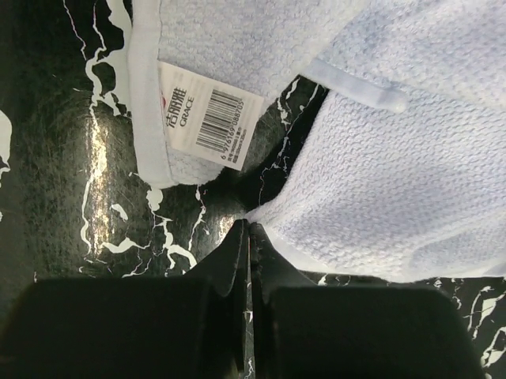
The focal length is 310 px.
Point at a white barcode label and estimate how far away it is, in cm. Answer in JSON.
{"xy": [209, 114], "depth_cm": 14.1}
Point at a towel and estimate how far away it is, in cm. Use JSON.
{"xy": [251, 45], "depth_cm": 13.5}
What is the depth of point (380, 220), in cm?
16.6
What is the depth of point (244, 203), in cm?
17.7
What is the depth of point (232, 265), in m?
0.091
